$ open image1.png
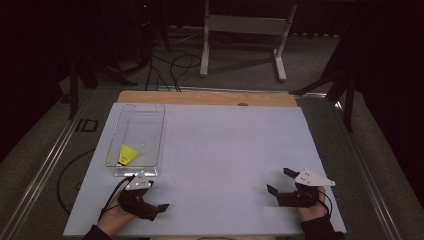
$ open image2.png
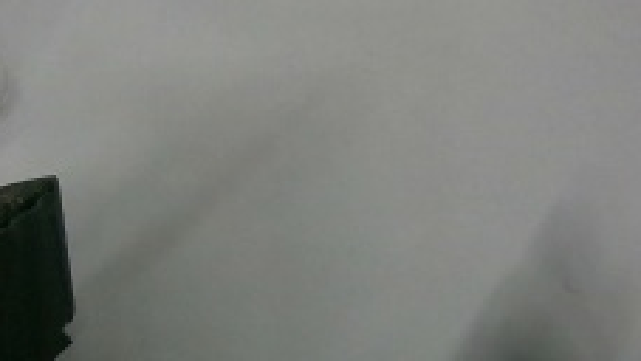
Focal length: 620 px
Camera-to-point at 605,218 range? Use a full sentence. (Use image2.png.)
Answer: The depth of the point at 605,218 is 12.9 cm.
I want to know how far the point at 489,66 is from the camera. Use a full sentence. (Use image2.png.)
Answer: The point at 489,66 sits 14.1 cm from the camera.
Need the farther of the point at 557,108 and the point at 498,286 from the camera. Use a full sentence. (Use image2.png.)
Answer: When the point at 557,108 and the point at 498,286 are compared by camera distance, the farther is the point at 557,108.
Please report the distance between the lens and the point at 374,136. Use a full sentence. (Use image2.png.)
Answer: The point at 374,136 lies at roughly 12.7 cm from the camera.
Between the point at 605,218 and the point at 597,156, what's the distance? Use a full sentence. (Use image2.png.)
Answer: The actual distance between the point at 605,218 and the point at 597,156 is close to 1.5 cm.
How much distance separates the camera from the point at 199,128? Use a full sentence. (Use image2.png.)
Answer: The depth at the point at 199,128 is 12.1 cm.
